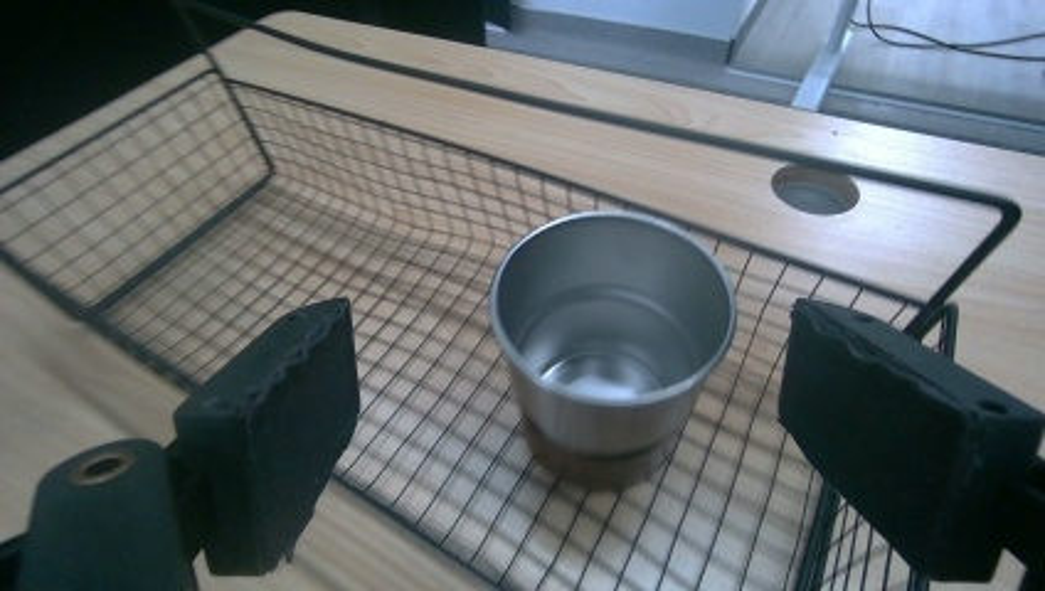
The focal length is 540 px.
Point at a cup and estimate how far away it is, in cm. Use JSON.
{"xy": [614, 336], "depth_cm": 24.4}
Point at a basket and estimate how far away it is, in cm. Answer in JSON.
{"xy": [225, 222], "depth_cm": 34.3}
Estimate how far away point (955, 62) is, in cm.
156.5
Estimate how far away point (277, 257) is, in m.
0.319
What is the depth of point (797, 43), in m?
1.691
